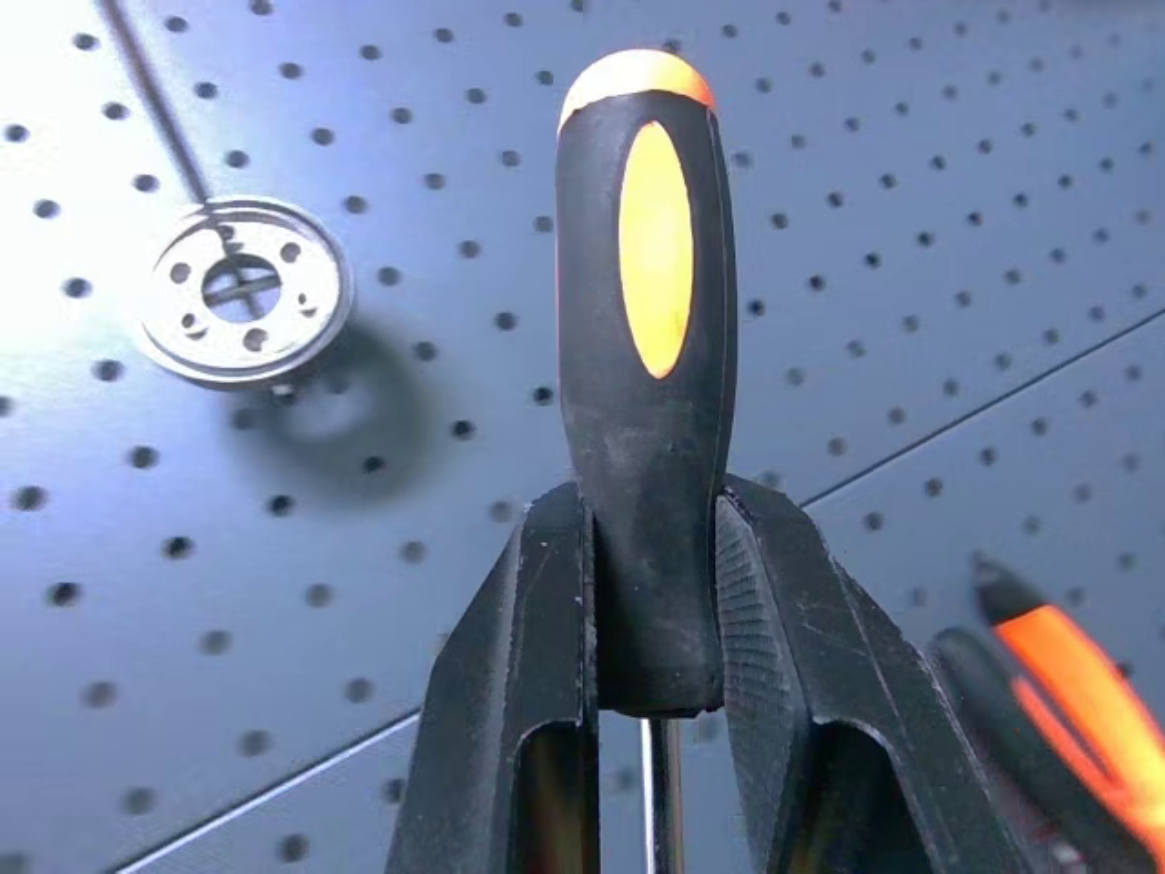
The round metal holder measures 4.7 cm across.
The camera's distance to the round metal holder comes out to 18.0 cm.
